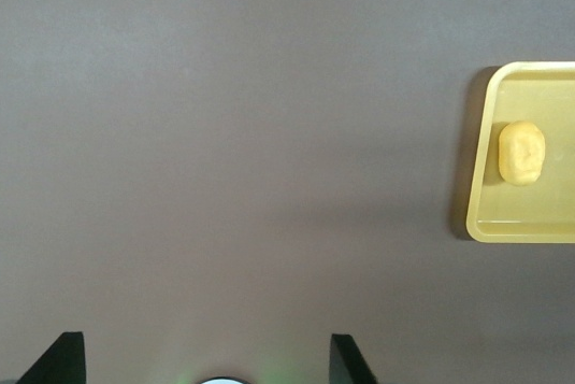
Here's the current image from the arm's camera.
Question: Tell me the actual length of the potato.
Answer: 3.5 inches

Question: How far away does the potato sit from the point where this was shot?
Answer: 22.8 inches

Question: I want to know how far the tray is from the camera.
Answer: 25.1 inches

